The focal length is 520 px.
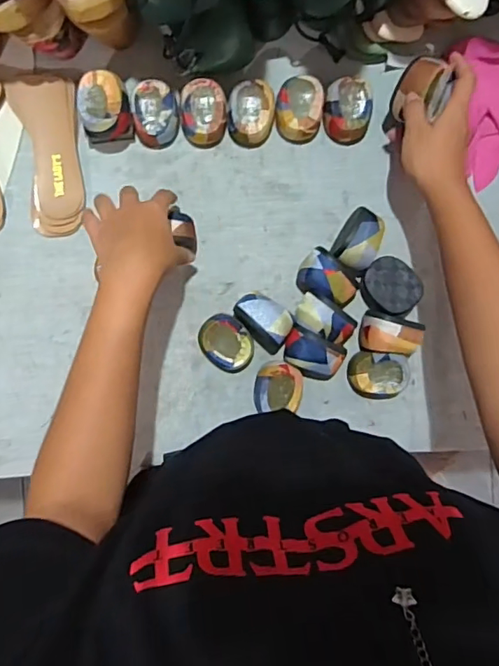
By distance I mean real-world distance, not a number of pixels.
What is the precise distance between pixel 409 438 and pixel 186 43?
0.485 meters

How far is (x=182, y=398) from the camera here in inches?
22.42

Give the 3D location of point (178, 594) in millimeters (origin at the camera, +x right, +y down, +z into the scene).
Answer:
(-31, 113, 223)

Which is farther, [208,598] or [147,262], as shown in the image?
[147,262]

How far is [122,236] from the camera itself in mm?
435

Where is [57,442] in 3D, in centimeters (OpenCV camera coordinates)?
(-14.3, 8.1, 37.6)

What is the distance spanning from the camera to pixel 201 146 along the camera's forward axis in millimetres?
568

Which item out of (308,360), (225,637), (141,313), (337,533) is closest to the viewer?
(225,637)

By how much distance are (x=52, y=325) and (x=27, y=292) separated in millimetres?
47

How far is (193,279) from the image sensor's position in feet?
1.870

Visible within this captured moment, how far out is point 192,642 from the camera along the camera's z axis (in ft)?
0.673

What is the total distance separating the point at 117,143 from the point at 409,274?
347mm

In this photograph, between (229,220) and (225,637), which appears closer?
(225,637)

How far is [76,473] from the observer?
1.208ft

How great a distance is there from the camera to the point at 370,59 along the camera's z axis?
56.6cm

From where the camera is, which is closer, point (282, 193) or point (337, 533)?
point (337, 533)

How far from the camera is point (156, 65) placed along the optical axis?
0.565m

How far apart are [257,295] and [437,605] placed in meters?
0.360

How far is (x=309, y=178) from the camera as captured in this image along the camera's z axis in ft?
1.892

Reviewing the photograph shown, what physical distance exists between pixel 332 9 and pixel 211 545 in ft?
1.523

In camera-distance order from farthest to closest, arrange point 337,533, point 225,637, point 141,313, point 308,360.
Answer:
1. point 308,360
2. point 141,313
3. point 337,533
4. point 225,637

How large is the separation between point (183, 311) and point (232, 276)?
0.067 m

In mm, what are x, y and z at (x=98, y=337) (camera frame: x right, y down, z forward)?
(-118, 3, 395)
